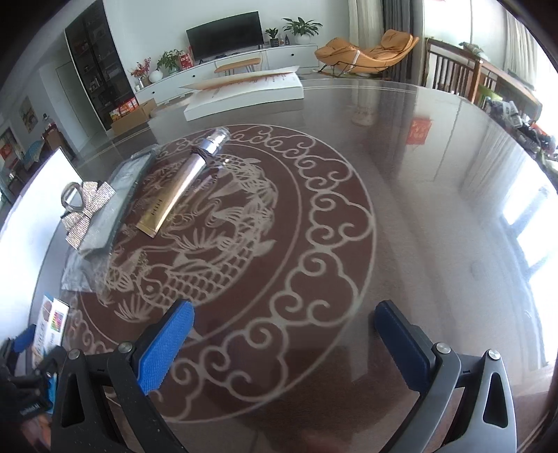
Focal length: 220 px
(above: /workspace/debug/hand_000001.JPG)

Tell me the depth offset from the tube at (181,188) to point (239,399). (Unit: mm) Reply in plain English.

-92 mm.

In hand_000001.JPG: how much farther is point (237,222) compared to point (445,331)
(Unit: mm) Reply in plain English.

by 67 mm

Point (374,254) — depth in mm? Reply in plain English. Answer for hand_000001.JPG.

Roughly 135 mm from the viewpoint.

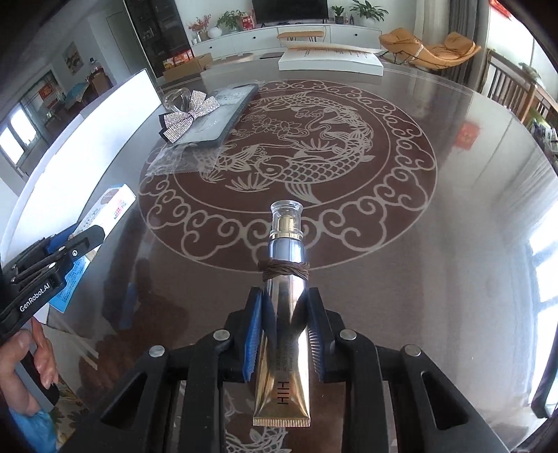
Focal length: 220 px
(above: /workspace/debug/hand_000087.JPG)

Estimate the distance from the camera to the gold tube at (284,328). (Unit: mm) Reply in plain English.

It's about 100 mm away.

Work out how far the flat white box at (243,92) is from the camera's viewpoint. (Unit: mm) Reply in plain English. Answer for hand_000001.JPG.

286 mm or so.

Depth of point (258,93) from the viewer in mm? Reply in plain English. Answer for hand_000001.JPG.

Somewhere near 288 mm.

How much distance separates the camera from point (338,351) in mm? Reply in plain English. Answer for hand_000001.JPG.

Close to 105 mm.

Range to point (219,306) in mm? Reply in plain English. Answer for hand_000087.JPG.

Estimated at 142 mm.

